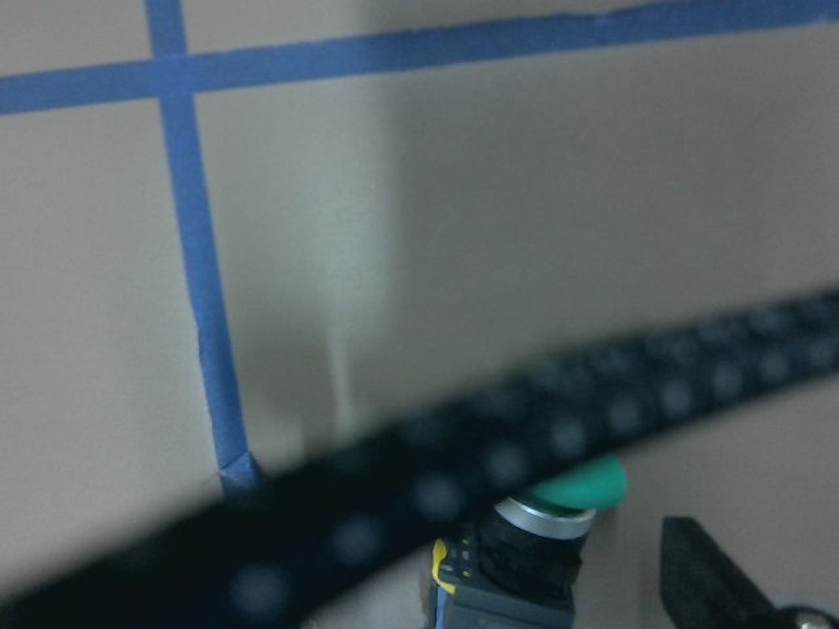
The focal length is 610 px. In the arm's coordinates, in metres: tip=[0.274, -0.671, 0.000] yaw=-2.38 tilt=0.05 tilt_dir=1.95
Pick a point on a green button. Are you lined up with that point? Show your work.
Green button: pixel (593, 485)
Where the gripper would land: (470, 534)
Offset right in the picture: about 0.026 m
Offset up in the picture: about 0.024 m
Picture right, in the arm's axes = (cos(yaw), sin(yaw)) = (cos(-2.38), sin(-2.38)) = (-0.724, -0.690)
Picture up, in the arm's axes = (-sin(yaw), cos(yaw)) = (0.690, -0.724)
Move = offset right * picture right + offset up * picture up = 0.026 * (-0.724, -0.690) + 0.024 * (0.690, -0.724) = (-0.002, -0.035) m
Goal = tip + move = (0.274, -0.671) + (-0.002, -0.035) = (0.272, -0.706) m
Length of the move = sqrt((-0.002)^2 + (-0.035)^2) = 0.035 m
Lined up (within 0.02 m)? 0.035 >= 0.02, so no
